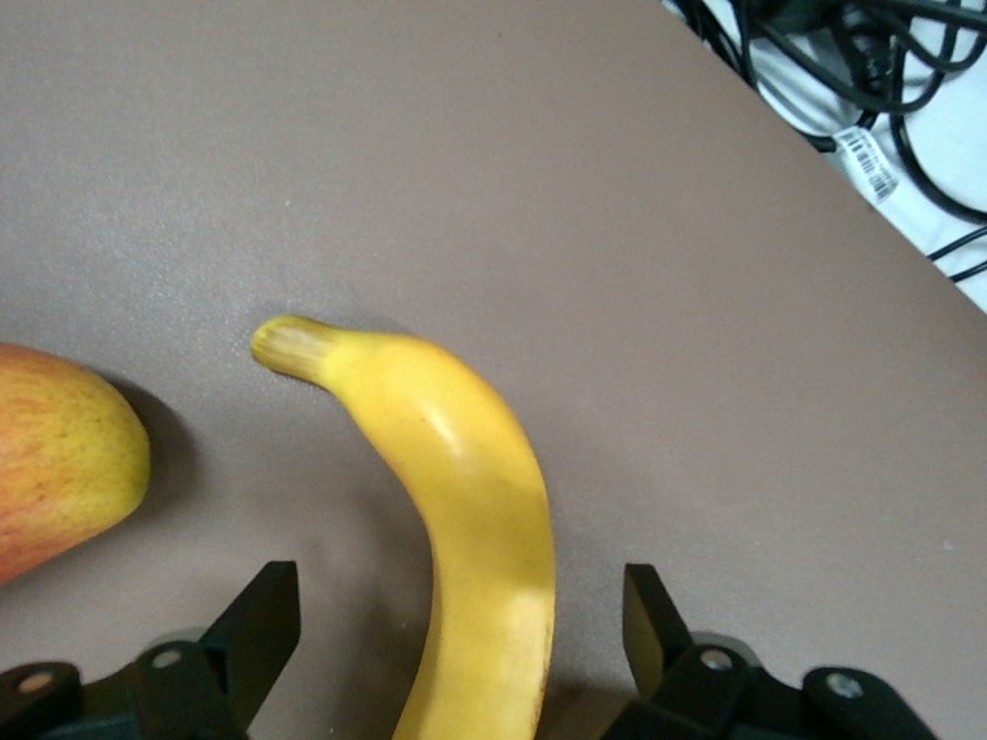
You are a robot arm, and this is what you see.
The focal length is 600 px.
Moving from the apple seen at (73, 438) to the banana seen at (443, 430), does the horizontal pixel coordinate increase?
Yes.

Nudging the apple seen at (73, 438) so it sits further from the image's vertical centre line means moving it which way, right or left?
Left.

